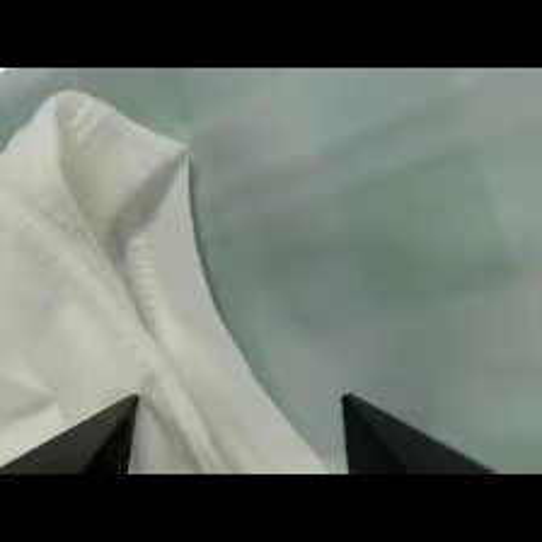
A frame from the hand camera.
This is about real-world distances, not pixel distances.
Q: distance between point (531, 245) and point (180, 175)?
11.9cm
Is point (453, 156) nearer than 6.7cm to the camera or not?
No
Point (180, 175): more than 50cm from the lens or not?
No
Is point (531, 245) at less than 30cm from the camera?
Yes
